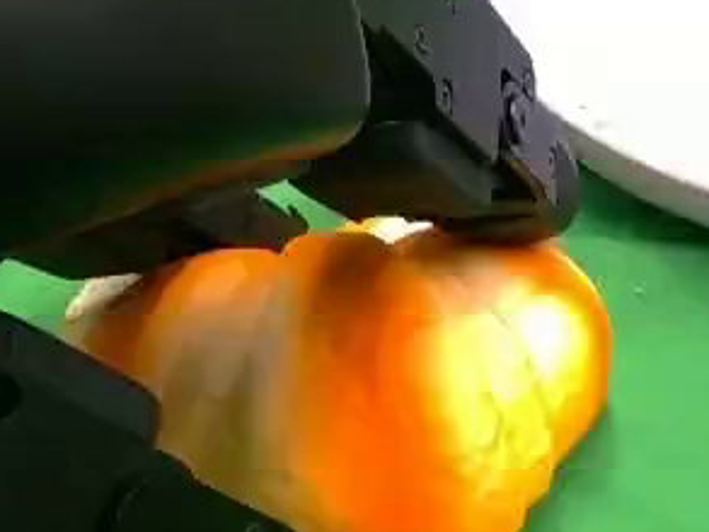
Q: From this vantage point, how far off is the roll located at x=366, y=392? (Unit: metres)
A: About 0.13 m.
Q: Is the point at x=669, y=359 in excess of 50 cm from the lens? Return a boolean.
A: false
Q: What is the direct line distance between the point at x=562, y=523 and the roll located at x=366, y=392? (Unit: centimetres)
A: It's about 6 cm.
